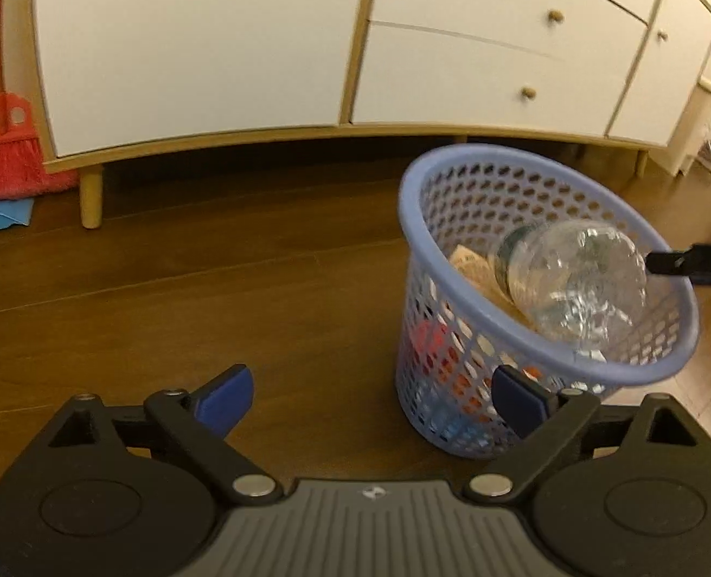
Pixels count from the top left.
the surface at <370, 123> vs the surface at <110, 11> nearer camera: the surface at <110, 11>
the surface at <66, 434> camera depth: 7.3 centimetres
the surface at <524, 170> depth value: 34.1 centimetres
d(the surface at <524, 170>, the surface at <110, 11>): 44.2 centimetres
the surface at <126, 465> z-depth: 6.2 centimetres
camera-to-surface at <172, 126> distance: 40.7 centimetres
